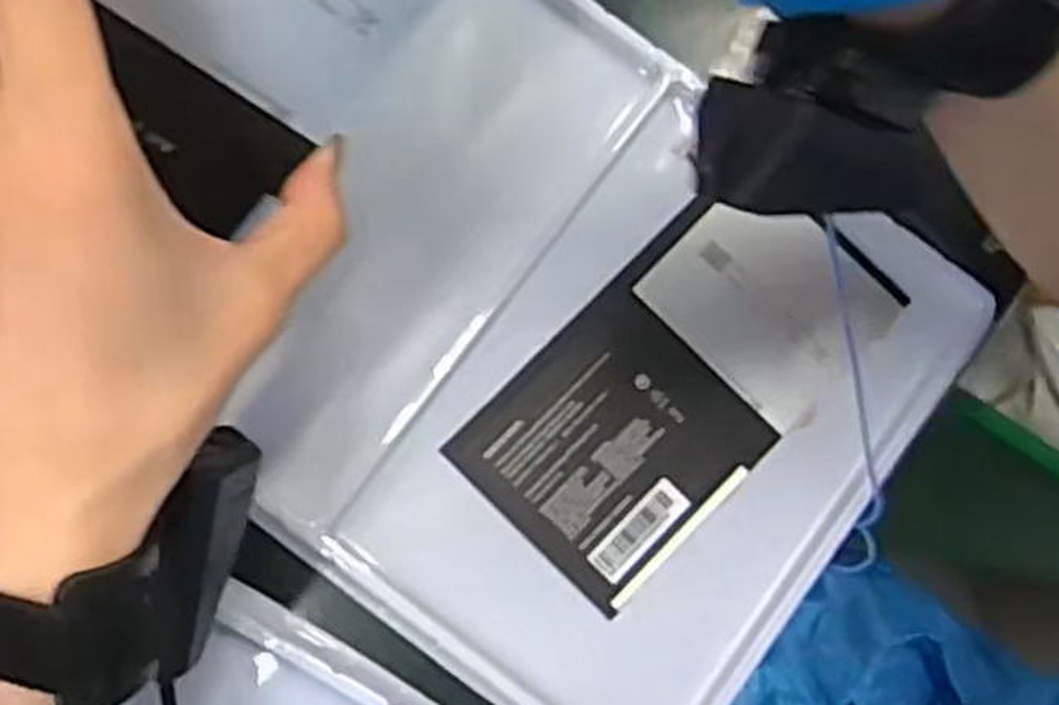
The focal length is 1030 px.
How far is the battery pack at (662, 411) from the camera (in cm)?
40.1
